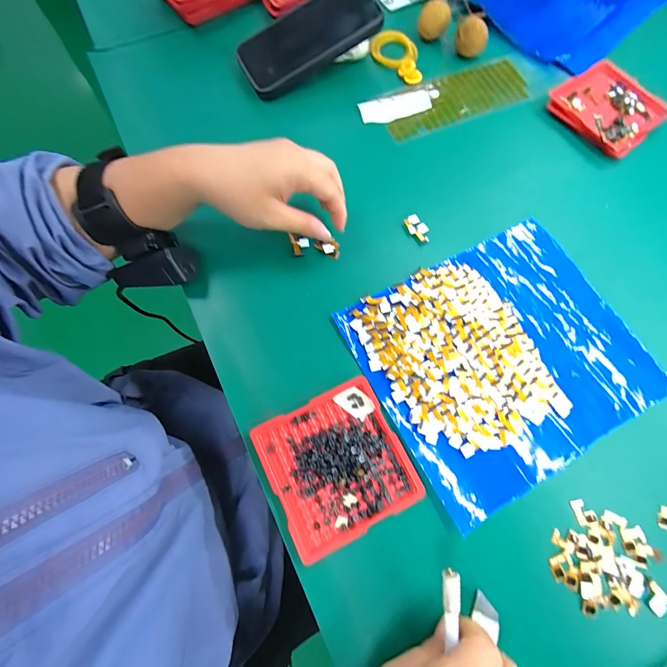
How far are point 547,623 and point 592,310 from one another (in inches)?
9.88

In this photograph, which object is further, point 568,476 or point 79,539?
point 568,476

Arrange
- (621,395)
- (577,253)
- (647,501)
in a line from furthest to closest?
(577,253) → (621,395) → (647,501)

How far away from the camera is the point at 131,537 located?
19.9cm

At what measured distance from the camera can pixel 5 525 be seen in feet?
0.53

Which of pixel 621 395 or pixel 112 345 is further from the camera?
pixel 112 345

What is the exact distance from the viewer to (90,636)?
0.17 m

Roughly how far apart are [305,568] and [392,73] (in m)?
0.51

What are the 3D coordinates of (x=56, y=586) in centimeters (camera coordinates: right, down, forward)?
(-14.0, 12.8, 17.0)

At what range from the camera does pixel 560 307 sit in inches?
12.10

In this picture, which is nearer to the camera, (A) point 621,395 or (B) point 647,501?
(B) point 647,501

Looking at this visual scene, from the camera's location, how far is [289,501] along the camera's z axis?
0.25 metres

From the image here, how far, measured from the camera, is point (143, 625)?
19.7 cm

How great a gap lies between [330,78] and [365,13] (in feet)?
0.22

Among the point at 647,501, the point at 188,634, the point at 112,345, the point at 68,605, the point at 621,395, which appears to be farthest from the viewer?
the point at 112,345

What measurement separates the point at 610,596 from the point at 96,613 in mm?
325

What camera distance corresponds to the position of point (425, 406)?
273 mm

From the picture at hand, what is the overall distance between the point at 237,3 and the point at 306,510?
0.57m

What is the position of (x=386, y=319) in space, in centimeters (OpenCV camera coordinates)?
(4.7, -1.3, 29.7)

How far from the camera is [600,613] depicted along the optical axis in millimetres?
233

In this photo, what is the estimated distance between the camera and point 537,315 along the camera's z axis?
30.7cm

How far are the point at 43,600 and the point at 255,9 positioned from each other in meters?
0.58

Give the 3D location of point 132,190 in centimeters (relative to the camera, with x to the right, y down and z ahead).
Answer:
(-14.5, -10.3, 24.1)
